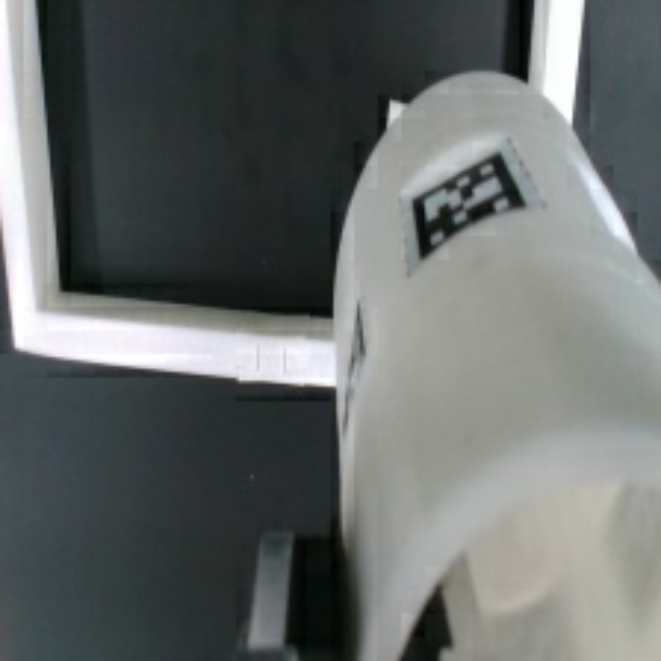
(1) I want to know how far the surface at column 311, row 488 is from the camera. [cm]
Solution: approximately 39 centimetres
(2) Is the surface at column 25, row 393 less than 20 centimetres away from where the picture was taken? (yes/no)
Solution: no
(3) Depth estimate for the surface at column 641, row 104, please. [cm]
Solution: approximately 32 centimetres
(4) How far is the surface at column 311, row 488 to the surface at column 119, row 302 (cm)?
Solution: approximately 17 centimetres
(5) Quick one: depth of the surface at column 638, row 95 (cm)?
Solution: approximately 32 centimetres
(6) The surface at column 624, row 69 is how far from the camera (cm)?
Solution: approximately 32 centimetres
